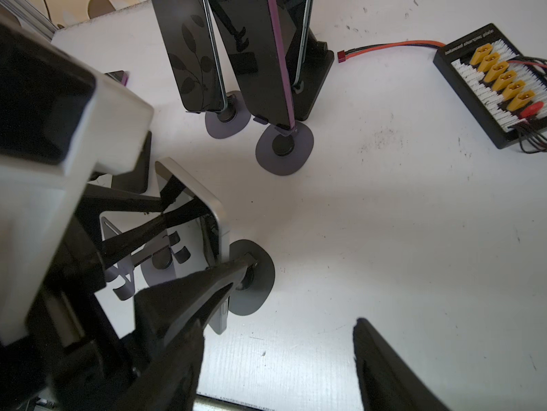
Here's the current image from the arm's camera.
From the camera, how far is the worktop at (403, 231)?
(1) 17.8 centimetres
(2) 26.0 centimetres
(2)
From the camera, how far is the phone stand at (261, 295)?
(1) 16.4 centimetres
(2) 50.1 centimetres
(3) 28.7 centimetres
(3)
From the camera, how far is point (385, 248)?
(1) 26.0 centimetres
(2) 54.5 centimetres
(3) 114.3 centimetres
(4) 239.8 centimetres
(1)
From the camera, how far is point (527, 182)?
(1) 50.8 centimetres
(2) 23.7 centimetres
(2)
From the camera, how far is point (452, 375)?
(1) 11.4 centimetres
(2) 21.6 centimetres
(2)
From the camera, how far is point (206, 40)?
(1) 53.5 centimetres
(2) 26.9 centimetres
(2)
